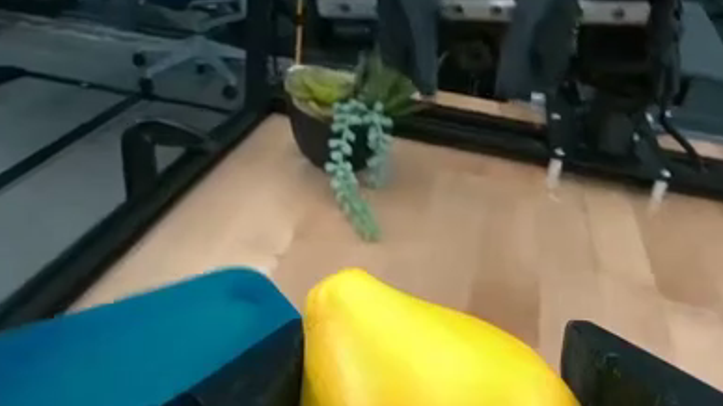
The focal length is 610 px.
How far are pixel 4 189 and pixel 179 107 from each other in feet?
2.910

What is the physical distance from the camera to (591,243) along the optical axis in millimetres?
498

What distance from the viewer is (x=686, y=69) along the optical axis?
2.677 feet

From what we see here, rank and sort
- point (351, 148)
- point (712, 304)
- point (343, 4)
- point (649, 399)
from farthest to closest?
point (351, 148)
point (712, 304)
point (343, 4)
point (649, 399)

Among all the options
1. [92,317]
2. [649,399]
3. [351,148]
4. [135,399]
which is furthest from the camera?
[351,148]

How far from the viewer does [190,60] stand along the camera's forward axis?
3.133 meters

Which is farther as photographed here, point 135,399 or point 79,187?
point 79,187

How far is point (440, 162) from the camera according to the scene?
603 millimetres

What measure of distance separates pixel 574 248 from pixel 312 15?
28.9cm

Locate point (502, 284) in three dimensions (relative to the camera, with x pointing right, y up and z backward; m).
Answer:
(0.103, -0.060, -0.436)

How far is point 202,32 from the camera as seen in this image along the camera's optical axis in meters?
3.018

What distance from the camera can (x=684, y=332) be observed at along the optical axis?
40.6cm

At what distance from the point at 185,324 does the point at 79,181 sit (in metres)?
2.032

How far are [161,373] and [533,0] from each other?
0.858 feet

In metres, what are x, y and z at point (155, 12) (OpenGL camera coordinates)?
(-1.103, 1.021, -3.358)

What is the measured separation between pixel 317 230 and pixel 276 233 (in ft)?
0.104

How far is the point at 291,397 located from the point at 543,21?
9.99 inches

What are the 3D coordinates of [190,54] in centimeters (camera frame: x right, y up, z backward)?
(-84.5, 73.2, -309.5)

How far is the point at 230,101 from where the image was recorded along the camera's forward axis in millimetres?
2847

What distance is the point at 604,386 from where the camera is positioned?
0.277ft

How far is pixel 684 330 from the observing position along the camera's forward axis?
0.408m

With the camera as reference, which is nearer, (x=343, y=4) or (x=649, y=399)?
(x=649, y=399)

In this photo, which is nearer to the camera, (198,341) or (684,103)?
(198,341)
